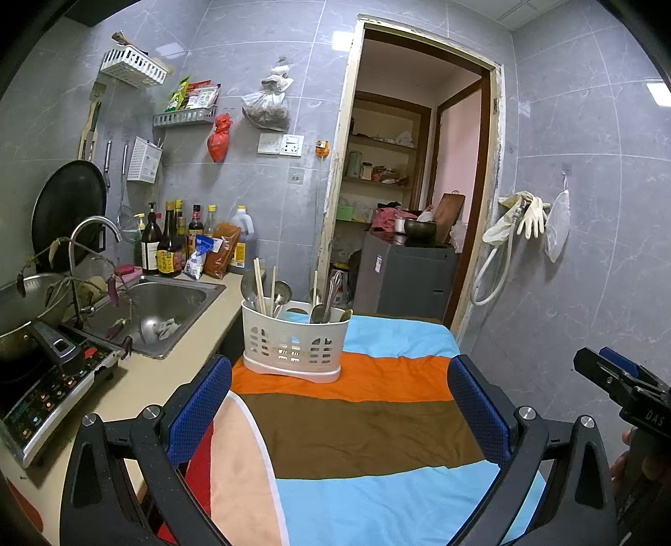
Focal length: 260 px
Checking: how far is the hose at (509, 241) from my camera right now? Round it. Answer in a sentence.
The z-distance from the camera to the hose at (509, 241) is 89 cm.
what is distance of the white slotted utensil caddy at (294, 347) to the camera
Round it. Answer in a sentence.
The range from the camera to the white slotted utensil caddy at (294, 347) is 42 cm.
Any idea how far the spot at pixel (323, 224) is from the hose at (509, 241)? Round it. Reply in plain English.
Straight-line distance, the spot at pixel (323, 224) to the hose at (509, 241): 79 cm.
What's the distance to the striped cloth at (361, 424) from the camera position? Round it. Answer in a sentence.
The z-distance from the camera to the striped cloth at (361, 424) is 36 cm.
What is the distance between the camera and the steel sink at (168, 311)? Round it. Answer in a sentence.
Measured from the camera, the steel sink at (168, 311) is 75 cm away.
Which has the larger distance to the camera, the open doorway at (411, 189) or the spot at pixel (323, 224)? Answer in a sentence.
Of the two, the open doorway at (411, 189) and the spot at pixel (323, 224), the farther is the open doorway at (411, 189).
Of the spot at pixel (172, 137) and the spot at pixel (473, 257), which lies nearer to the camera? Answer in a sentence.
Comparing how far the spot at pixel (172, 137) and the spot at pixel (473, 257) are from the camera, the nearer is the spot at pixel (172, 137).
